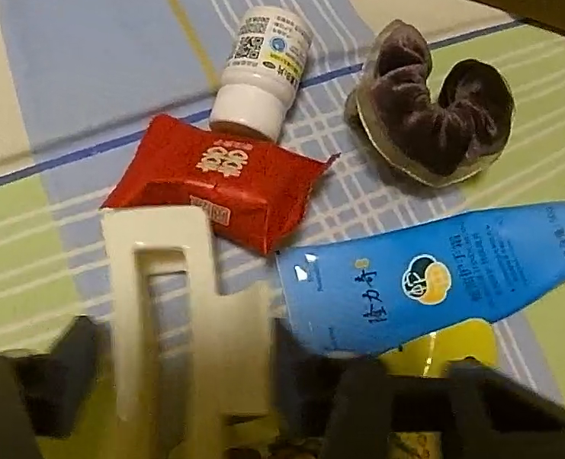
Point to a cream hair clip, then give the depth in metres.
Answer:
(172,340), 0.161 metres

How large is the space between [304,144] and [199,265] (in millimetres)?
74

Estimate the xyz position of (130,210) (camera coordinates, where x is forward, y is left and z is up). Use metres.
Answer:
(0.159, 0.043, 0.005)

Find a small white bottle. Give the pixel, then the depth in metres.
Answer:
[261,69], 0.186 metres

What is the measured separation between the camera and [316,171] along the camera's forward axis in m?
0.186

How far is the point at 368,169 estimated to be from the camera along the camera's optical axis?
211 mm

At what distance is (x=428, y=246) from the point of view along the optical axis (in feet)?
0.643

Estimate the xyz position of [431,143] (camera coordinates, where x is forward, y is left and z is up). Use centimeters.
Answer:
(18.3, -5.0, 2.7)

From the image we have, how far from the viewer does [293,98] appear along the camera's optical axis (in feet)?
0.640

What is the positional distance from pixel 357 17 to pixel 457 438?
197 millimetres

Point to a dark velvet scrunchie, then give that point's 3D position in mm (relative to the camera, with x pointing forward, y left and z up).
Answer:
(432,114), at (181, -50, 37)

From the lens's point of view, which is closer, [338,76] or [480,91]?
[480,91]

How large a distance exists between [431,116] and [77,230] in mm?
121

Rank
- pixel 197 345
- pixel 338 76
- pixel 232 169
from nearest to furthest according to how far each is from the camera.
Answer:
pixel 197 345 < pixel 232 169 < pixel 338 76

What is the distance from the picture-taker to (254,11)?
191 mm

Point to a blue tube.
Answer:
[432, 282]

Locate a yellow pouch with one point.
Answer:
(461, 352)

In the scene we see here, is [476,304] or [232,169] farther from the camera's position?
[476,304]

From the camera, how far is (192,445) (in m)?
0.139

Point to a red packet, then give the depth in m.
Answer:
(217,183), 0.165 m

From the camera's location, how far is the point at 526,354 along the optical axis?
20.1 cm

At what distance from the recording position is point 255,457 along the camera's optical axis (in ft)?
0.524

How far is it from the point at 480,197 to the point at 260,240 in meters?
0.101
